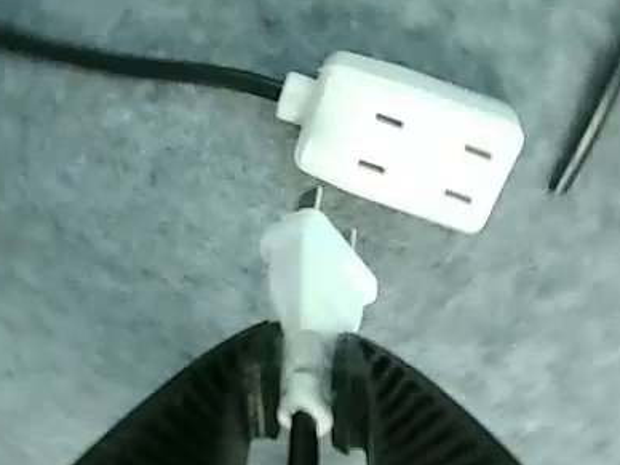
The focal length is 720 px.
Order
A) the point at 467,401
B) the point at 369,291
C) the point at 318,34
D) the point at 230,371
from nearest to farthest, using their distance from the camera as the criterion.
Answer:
the point at 230,371 → the point at 369,291 → the point at 318,34 → the point at 467,401

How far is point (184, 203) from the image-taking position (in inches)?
7.64

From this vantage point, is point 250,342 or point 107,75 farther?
point 107,75

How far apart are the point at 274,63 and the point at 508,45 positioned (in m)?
0.057

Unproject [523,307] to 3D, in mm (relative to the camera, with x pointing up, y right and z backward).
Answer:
(-21, 60, -198)

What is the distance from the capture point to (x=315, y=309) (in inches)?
5.60

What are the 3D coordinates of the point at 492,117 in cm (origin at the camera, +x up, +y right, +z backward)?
(2.6, 4.1, -15.9)

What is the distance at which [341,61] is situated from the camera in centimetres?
16.2

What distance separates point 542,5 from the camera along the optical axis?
0.165 m

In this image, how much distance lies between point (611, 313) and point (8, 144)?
0.550ft

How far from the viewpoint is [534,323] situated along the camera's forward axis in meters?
0.200

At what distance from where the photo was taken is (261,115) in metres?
0.182

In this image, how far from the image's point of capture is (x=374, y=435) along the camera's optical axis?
105 millimetres

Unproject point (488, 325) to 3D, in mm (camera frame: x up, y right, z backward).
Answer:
(-26, 50, -202)

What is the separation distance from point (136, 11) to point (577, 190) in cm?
11.9

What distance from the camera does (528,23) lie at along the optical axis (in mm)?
167

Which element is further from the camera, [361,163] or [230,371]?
[361,163]

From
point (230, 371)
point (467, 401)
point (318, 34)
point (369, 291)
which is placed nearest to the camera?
point (230, 371)

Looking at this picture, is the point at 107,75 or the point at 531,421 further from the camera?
the point at 531,421

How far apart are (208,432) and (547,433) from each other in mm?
145

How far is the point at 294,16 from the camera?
0.171 meters

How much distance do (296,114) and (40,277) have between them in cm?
9.0

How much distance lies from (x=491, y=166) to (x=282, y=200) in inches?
2.26
